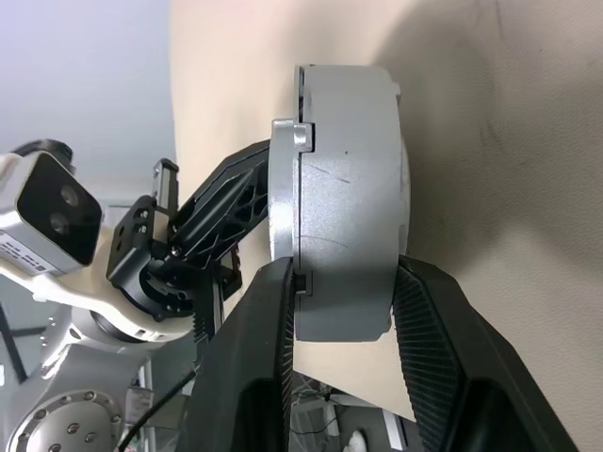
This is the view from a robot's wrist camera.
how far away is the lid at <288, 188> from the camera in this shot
Roughly 0.090 m.
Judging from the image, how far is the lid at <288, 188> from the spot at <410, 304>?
Roughly 0.038 m.
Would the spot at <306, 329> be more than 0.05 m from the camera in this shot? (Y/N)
Y.
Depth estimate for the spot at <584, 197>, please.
Roughly 0.094 m.
